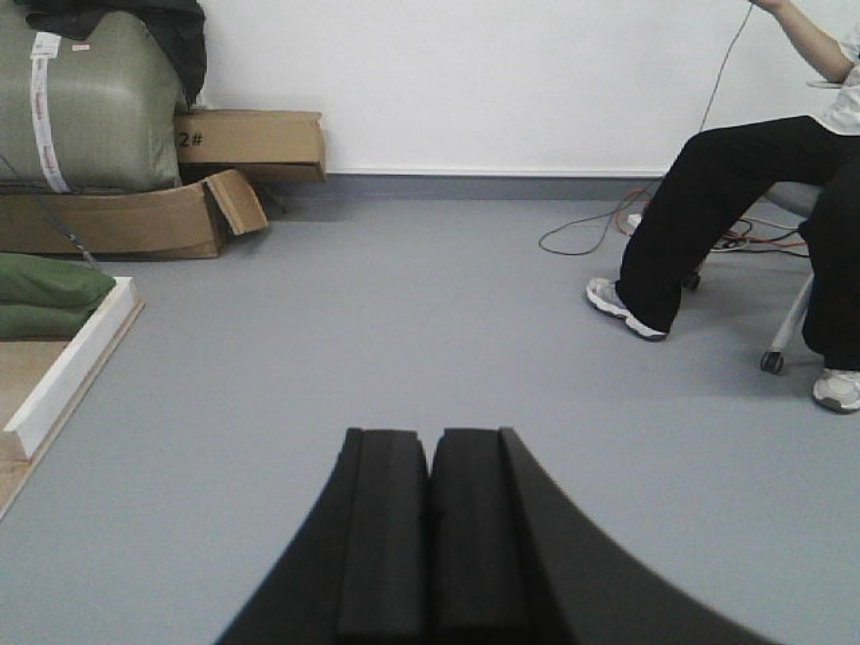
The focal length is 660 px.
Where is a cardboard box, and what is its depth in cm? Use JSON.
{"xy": [276, 147], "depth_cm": 232.8}
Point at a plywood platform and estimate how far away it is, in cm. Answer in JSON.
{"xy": [46, 376], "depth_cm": 149.6}
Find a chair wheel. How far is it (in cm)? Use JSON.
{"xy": [771, 363], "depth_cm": 173.2}
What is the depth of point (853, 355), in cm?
155.3
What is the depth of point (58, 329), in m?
1.738
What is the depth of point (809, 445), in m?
1.502
